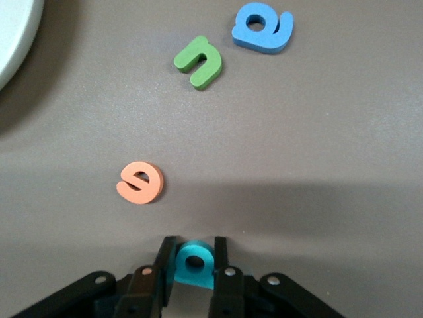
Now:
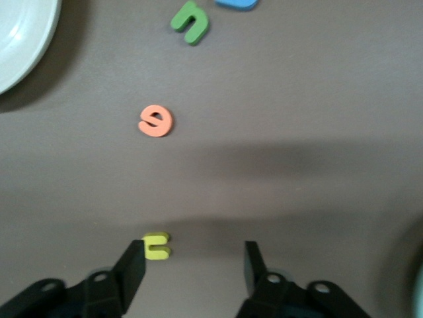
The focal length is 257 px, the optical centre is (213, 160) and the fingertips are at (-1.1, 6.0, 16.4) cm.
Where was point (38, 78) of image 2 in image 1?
out of view
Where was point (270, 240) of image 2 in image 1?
out of view
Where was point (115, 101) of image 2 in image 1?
[91, 150]
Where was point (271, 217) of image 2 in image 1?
out of view
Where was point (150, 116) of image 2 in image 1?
[133, 176]
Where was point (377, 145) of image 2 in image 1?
out of view
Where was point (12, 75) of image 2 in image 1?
out of view
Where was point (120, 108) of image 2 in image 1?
[97, 161]
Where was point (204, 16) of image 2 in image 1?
[218, 55]
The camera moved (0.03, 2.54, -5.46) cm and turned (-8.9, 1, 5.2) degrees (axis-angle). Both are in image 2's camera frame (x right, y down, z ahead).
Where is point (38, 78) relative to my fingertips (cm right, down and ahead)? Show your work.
Match in image 1: out of view, so can't triangulate
Depth ≈ 21.1 cm
Right of the camera ≈ -14.6 cm
Down from the camera ≈ -6.8 cm
From the fingertips = (right, down, depth) - fingertips = (-14.6, -6.8, 21.1) - (-1.1, 6.0, 16.4) = (-13.5, -12.8, 4.7) cm
Between the fingers? no
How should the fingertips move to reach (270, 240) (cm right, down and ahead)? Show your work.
Match in image 1: out of view, so can't triangulate
Depth ≈ 23.0 cm
Right of the camera ≈ 5.2 cm
Down from the camera ≈ 7.3 cm
From the fingertips = (right, down, depth) - fingertips = (5.2, 7.3, 23.0) - (-1.1, 6.0, 16.4) = (6.3, 1.3, 6.6) cm
Between the fingers? no
